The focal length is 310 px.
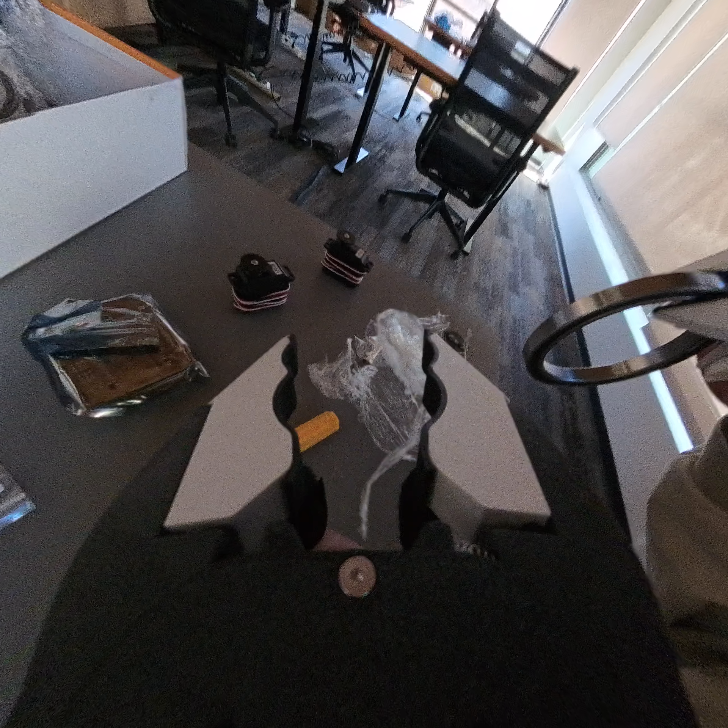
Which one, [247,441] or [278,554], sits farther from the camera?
[247,441]

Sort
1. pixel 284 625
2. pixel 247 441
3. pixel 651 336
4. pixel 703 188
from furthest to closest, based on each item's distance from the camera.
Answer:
pixel 703 188 → pixel 651 336 → pixel 247 441 → pixel 284 625

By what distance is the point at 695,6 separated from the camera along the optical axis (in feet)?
9.721

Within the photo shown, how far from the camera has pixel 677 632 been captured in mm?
243

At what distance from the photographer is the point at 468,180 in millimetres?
1761

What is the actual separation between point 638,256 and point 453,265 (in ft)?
4.334

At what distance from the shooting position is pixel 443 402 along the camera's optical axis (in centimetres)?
9.5

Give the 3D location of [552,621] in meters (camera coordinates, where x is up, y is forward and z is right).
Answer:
(-0.038, 0.045, 0.028)

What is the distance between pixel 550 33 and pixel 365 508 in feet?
20.631

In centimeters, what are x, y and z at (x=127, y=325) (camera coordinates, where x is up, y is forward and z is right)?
(2.6, 20.2, -15.7)

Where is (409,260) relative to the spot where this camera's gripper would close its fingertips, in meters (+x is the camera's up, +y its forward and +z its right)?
(0.606, 1.675, 0.273)

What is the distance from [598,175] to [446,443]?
4588 mm

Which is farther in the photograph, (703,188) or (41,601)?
(703,188)

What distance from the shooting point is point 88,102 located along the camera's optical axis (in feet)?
0.702

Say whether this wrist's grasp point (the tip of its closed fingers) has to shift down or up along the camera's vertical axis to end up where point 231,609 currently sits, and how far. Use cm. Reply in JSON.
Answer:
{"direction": "down", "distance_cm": 5.1}

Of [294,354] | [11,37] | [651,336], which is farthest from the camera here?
[651,336]

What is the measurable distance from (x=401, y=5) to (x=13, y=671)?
4.587m

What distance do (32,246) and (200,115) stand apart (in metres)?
2.216

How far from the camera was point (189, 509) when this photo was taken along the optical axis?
6.3 cm

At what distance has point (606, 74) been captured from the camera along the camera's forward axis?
399.0 cm

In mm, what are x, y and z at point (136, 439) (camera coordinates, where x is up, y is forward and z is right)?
(-47, 191, -142)

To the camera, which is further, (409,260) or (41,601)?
(409,260)

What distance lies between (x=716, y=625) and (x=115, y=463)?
43.2 centimetres

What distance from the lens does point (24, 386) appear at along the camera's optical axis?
0.601 ft

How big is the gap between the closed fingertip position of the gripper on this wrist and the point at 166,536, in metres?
0.112

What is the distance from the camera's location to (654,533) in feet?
0.907

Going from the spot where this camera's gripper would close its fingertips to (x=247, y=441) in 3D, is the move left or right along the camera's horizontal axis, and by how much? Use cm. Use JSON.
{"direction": "left", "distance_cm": 3.0}
